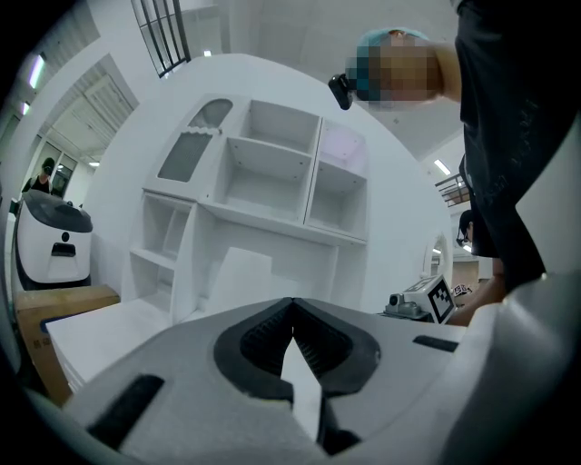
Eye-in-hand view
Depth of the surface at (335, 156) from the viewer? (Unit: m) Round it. 0.87 m.
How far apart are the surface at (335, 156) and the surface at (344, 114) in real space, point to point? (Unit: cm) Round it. 64 cm.
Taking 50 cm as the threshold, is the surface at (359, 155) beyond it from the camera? Yes.
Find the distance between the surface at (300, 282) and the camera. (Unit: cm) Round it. 69 cm.
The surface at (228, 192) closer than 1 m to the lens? Yes.
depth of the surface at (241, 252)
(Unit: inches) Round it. 11 in.
